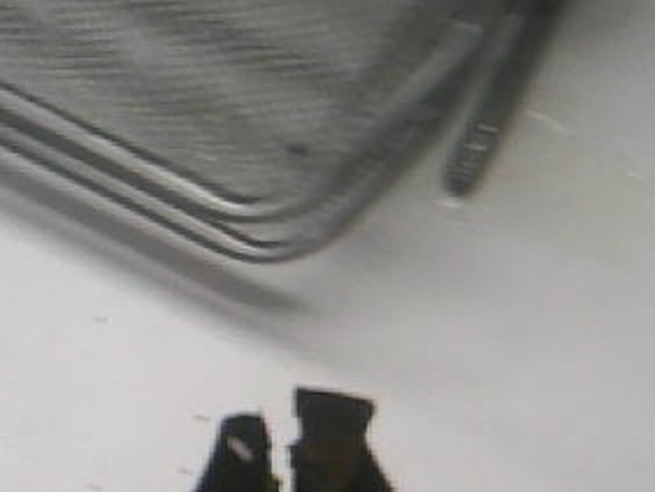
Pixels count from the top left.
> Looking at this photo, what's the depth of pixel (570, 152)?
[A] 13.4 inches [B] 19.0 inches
A
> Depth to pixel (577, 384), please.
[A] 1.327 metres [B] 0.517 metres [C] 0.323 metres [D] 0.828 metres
C
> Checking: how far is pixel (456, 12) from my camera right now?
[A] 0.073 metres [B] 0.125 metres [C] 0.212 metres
C
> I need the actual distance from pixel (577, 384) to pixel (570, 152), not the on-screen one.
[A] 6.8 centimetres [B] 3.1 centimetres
A
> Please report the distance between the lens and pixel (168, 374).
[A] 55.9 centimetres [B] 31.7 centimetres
B
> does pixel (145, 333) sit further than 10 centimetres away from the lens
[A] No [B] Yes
B
